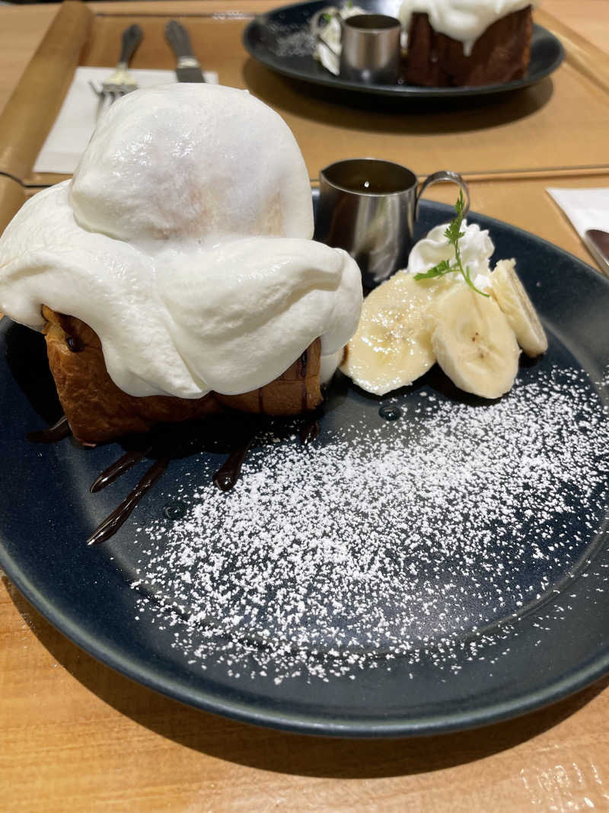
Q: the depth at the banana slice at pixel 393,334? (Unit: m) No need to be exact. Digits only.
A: 0.35
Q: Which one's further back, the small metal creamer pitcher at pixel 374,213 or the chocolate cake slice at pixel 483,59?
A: chocolate cake slice
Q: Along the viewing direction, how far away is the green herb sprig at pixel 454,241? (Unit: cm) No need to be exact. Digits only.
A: 34
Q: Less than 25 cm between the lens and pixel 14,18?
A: No.
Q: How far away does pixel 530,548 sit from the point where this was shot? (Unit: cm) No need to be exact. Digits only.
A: 29
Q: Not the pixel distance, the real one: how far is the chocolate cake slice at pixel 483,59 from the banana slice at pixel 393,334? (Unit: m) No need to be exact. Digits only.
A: 0.24
